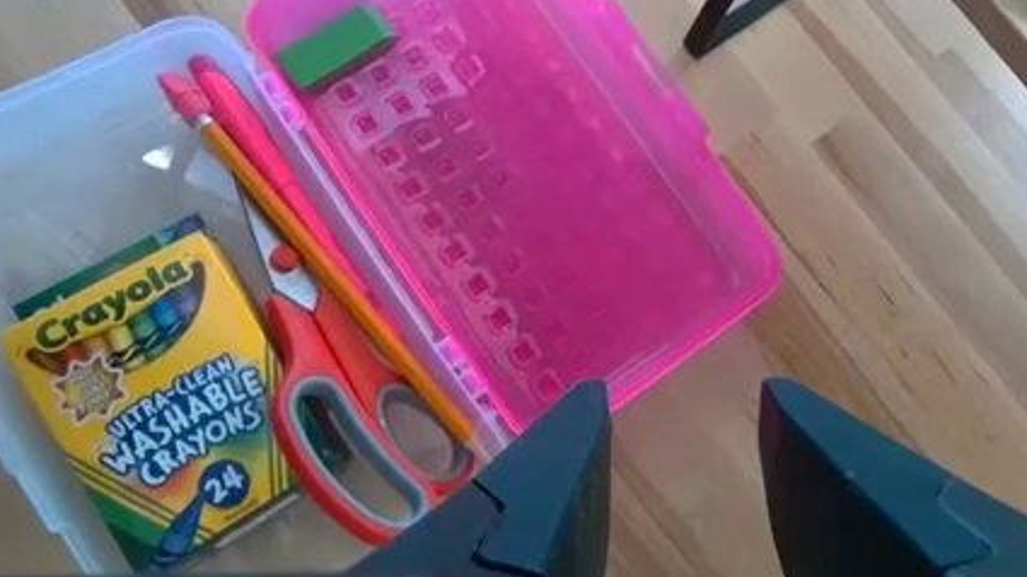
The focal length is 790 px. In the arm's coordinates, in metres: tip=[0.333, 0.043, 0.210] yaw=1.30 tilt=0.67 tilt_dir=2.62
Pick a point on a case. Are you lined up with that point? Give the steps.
Case: pixel (76, 155)
Where the gripper would land if lowered straight down: (540, 472)
Offset right in the image ≈ -0.187 m
Offset up in the image ≈ 0.116 m
Image right, in the arm's axes = (cos(yaw), sin(yaw)) = (cos(1.30), sin(1.30)) = (0.267, 0.964)
Image up, in the arm's axes = (-sin(yaw), cos(yaw)) = (-0.964, 0.267)
Move = offset right × image right + offset up × image up = -0.187 × (0.267, 0.964) + 0.116 × (-0.964, 0.267) = (-0.162, -0.149) m
Target = tip + move = (0.333, 0.043) + (-0.162, -0.149) = (0.171, -0.106) m
Length of the move = √((-0.162)² + (-0.149)²) = 0.220 m
Lined up (within 0.02 m)? 0.220 ≥ 0.02, so no
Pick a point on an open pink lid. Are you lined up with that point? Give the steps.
Open pink lid: pixel (535, 179)
Where the gripper would land if lowered straight down: (540, 472)
Offset right in the image ≈ -0.007 m
Offset up in the image ≈ 0.126 m
Image right, in the arm's axes = (cos(yaw), sin(yaw)) = (cos(1.30), sin(1.30)) = (0.267, 0.964)
Image up, in the arm's axes = (-sin(yaw), cos(yaw)) = (-0.964, 0.267)
Move = offset right × image right + offset up × image up = -0.007 × (0.267, 0.964) + 0.126 × (-0.964, 0.267) = (-0.123, 0.027) m
Target = tip + move = (0.333, 0.043) + (-0.123, 0.027) = (0.210, 0.070) m
Length of the move = √((-0.123)² + 0.027²) = 0.126 m
Lined up (within 0.02 m)? 0.126 ≥ 0.02, so no
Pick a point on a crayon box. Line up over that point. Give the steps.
Crayon box: pixel (160, 409)
Where the gripper would land if lowered straight down: (540, 472)
Offset right in the image ≈ -0.133 m
Offset up in the image ≈ 0.017 m
Image right, in the arm's axes = (cos(yaw), sin(yaw)) = (cos(1.30), sin(1.30)) = (0.267, 0.964)
Image up, in the arm's axes = (-sin(yaw), cos(yaw)) = (-0.964, 0.267)
Move = offset right × image right + offset up × image up = -0.133 × (0.267, 0.964) + 0.017 × (-0.964, 0.267) = (-0.052, -0.124) m
Target = tip + move = (0.333, 0.043) + (-0.052, -0.124) = (0.281, -0.081) m
Length of the move = √((-0.052)² + (-0.124)²) = 0.134 m
Lined up before moving (within 0.02 m)? 0.134 ≥ 0.02, so no
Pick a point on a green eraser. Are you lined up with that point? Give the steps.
Green eraser: pixel (337, 47)
Where the gripper would land if lowered straight down: (540, 472)
Offset right in the image ≈ -0.096 m
Offset up in the image ≈ 0.176 m
Image right, in the arm's axes = (cos(yaw), sin(yaw)) = (cos(1.30), sin(1.30)) = (0.267, 0.964)
Image up, in the arm's axes = (-sin(yaw), cos(yaw)) = (-0.964, 0.267)
Move = offset right × image right + offset up × image up = -0.096 × (0.267, 0.964) + 0.176 × (-0.964, 0.267) = (-0.195, -0.046) m
Target = tip + move = (0.333, 0.043) + (-0.195, -0.046) = (0.138, -0.003) m
Length of the move = √((-0.195)² + (-0.046)²) = 0.200 m
Lined up (within 0.02 m)? 0.200 ≥ 0.02, so no
